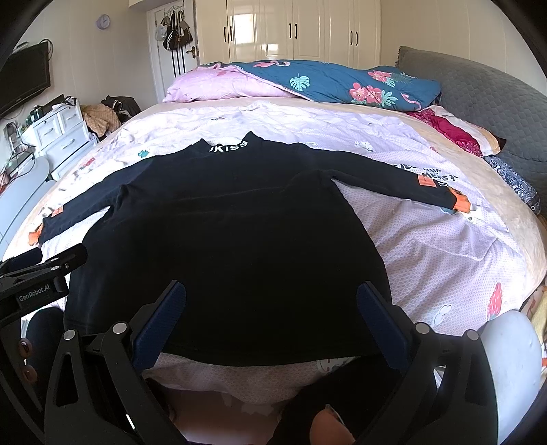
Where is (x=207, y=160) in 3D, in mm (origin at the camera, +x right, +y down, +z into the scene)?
(-137, -136, 416)

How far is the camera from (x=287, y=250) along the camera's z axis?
0.782ft

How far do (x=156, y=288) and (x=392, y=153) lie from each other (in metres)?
0.560

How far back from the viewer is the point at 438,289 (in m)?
0.186

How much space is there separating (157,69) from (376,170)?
375.3cm

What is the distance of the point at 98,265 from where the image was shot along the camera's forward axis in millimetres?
219

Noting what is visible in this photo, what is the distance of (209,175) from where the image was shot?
36.7 centimetres

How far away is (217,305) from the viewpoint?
196 mm

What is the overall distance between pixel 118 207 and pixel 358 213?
403 millimetres

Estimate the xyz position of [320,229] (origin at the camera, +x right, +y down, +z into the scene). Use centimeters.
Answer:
(6.0, 0.6, 25.5)

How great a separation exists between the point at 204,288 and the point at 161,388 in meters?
0.129

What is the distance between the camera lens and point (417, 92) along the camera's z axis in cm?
89.0

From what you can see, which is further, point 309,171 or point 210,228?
point 309,171

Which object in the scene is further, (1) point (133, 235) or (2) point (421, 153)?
(2) point (421, 153)

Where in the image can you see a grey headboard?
[478, 103]

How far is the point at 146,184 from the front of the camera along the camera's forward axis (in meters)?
0.355

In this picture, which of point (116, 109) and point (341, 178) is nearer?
point (341, 178)

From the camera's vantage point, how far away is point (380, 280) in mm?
197
